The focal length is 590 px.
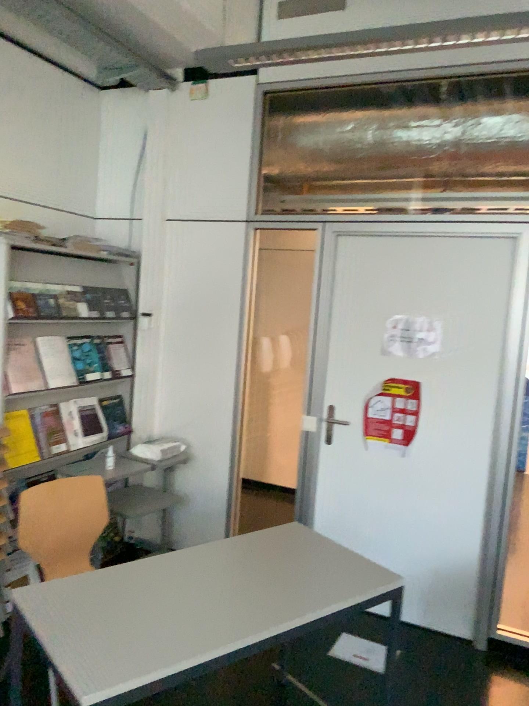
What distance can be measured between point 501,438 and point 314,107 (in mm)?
2131

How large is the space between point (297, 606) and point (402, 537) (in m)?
1.46

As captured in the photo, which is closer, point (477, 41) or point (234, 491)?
point (477, 41)

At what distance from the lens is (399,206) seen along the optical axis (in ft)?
12.1

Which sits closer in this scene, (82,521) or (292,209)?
(82,521)

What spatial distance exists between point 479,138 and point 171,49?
169 cm

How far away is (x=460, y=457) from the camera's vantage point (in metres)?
3.04

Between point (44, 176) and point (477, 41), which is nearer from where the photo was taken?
point (477, 41)

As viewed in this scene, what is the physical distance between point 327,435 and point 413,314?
2.71 ft

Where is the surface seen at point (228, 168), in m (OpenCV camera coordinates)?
(-0.21, -1.05, 3.46)

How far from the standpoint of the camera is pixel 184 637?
165cm

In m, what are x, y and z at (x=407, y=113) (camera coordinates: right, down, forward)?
(0.80, -1.29, 3.26)

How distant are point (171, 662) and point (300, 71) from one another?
2.82 m

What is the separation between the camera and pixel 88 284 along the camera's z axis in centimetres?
338

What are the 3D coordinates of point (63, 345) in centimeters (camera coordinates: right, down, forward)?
(-108, 0, 316)

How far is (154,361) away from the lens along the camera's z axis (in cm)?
370

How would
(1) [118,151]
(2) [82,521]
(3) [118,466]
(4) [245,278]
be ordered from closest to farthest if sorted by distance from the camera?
(2) [82,521], (3) [118,466], (4) [245,278], (1) [118,151]

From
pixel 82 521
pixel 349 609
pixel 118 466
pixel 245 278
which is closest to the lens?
pixel 349 609

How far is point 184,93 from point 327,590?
292 centimetres

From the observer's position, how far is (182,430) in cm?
367

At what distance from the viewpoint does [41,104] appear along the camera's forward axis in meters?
3.36

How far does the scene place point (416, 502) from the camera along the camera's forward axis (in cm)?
314

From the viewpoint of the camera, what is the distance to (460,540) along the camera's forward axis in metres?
3.05
